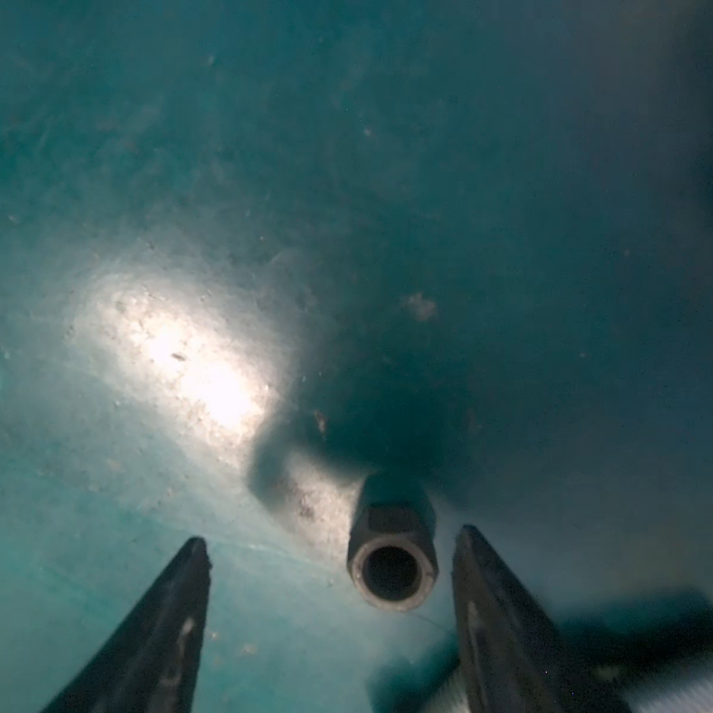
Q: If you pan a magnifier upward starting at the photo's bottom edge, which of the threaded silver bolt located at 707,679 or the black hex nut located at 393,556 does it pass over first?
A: the threaded silver bolt
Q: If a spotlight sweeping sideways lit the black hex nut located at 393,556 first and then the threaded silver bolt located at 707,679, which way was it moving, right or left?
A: right
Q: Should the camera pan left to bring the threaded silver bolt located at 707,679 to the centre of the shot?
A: no
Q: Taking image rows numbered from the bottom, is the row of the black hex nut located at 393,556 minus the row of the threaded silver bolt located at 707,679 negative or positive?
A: positive
